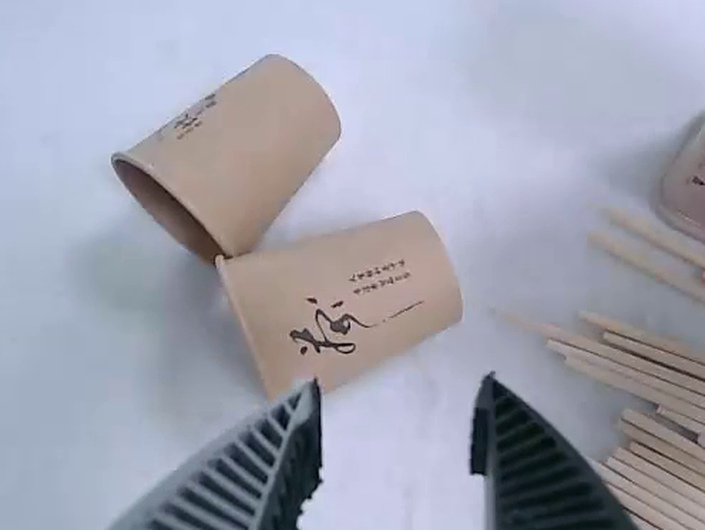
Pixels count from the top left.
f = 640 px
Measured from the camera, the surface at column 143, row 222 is 0.341 meters away.
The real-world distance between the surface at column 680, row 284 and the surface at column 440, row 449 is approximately 0.126 meters.
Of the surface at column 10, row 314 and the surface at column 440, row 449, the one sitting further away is the surface at column 10, row 314.
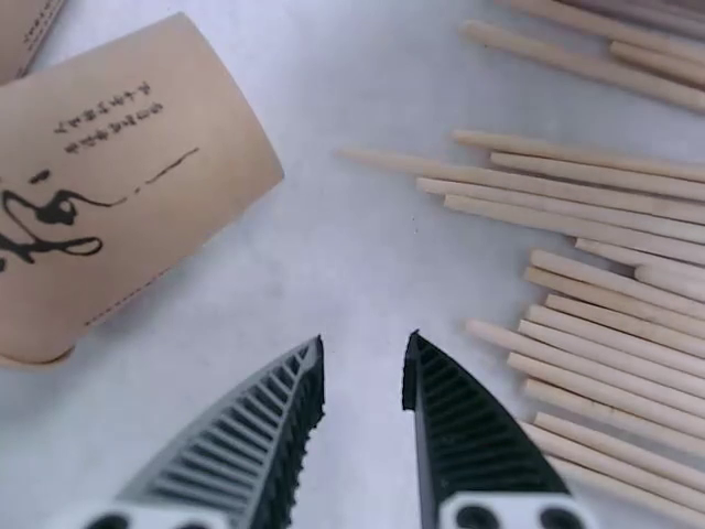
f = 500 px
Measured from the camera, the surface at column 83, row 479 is 0.166 meters away.
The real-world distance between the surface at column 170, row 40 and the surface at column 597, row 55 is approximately 0.129 meters.
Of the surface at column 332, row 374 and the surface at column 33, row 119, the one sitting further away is the surface at column 332, row 374.
